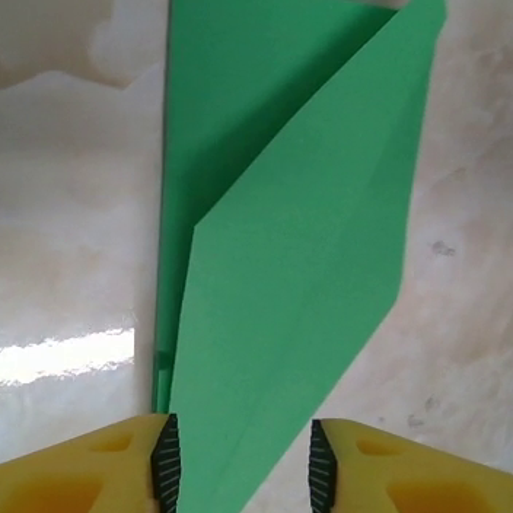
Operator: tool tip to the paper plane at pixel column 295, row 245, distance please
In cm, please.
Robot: 7.4 cm
